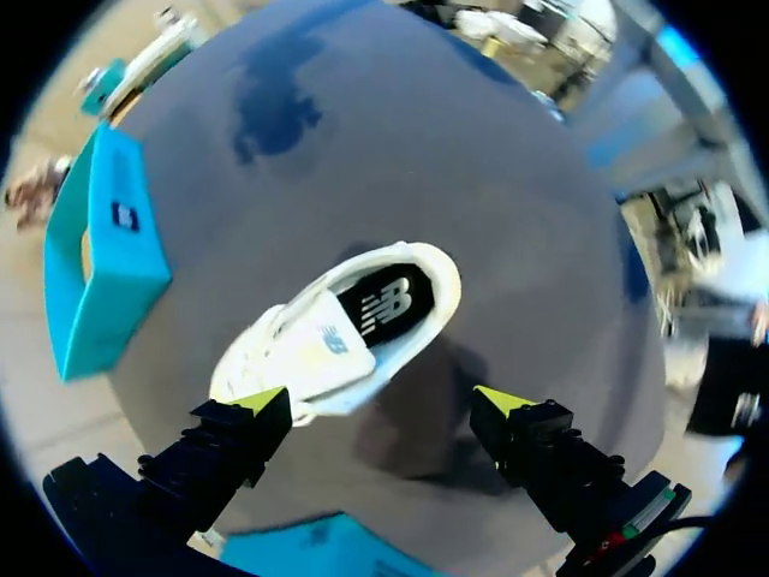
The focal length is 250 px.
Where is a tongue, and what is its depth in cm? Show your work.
Location: (323, 346)
Edges: (289, 324), (332, 390)
Span in the image = √((332 − 289)² + (390 − 324)²) = 79 px
Real span ≈ 5.6 cm
Depth = focal length × real span / span in the image = 250 × 5.6 / 79 = 17.7 cm
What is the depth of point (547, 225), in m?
0.273
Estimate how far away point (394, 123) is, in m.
0.275
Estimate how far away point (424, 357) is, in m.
0.266
